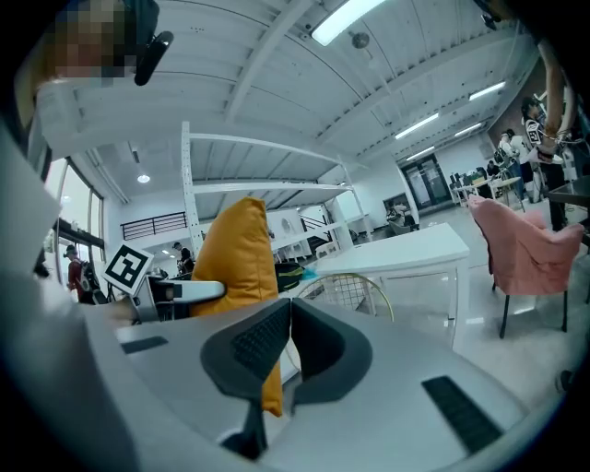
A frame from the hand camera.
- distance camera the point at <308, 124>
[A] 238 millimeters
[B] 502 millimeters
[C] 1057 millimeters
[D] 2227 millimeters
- [D] 2227 millimeters
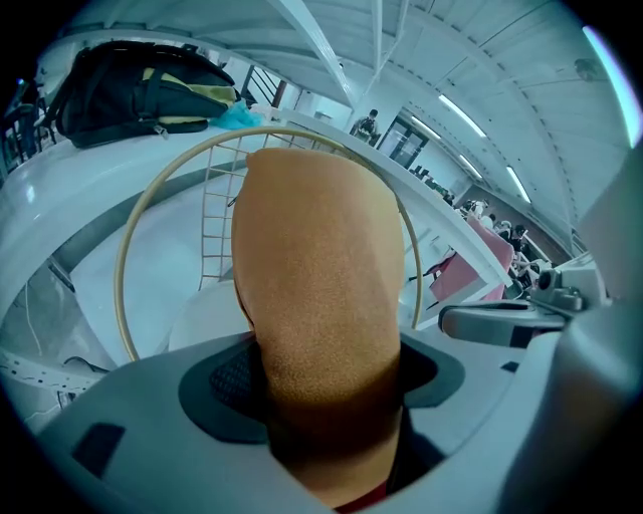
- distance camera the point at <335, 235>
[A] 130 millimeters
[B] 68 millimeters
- [B] 68 millimeters
